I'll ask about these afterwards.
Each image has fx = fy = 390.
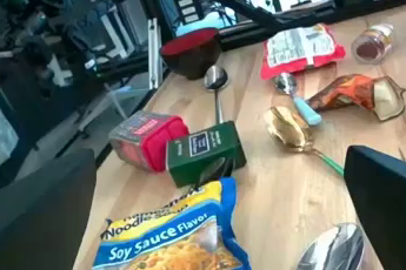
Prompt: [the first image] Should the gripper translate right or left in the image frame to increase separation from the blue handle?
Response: left

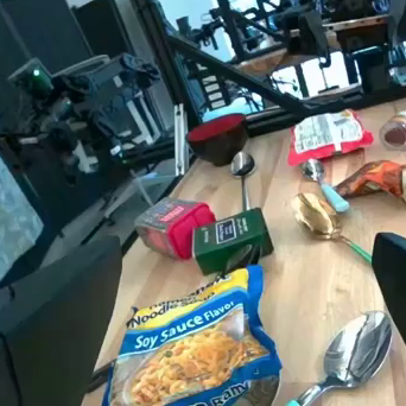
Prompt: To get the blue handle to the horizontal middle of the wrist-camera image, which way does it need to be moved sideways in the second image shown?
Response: left

